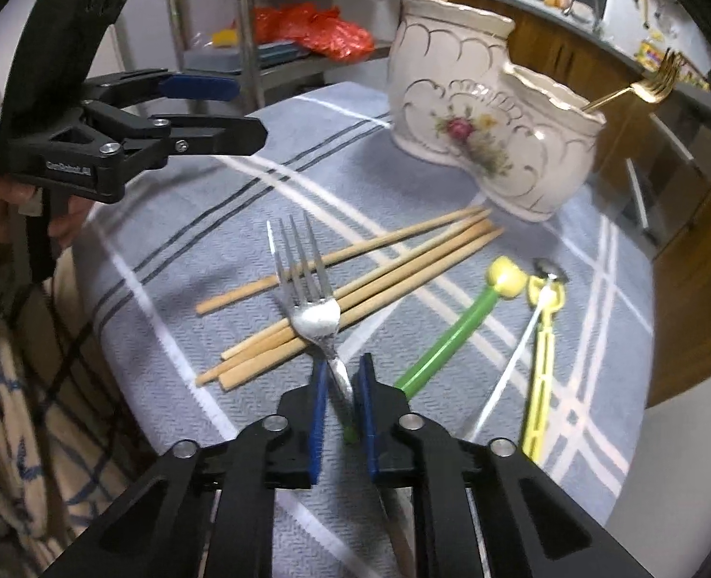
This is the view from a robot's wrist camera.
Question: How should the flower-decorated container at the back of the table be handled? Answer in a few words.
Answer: Gently, as it may break

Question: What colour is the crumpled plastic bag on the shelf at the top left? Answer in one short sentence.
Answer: The bag is red.

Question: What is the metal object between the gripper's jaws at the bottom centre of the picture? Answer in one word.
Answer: Fork

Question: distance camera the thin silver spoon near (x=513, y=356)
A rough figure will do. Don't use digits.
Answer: Fourteen centimetres.

